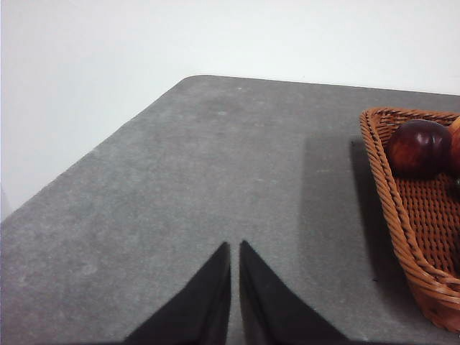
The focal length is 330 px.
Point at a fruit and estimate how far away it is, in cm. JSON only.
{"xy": [419, 145], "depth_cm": 33.5}
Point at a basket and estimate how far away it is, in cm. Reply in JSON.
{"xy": [420, 208], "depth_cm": 32.3}
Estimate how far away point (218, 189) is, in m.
0.361
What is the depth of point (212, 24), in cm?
68.7
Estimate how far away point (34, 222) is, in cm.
30.6
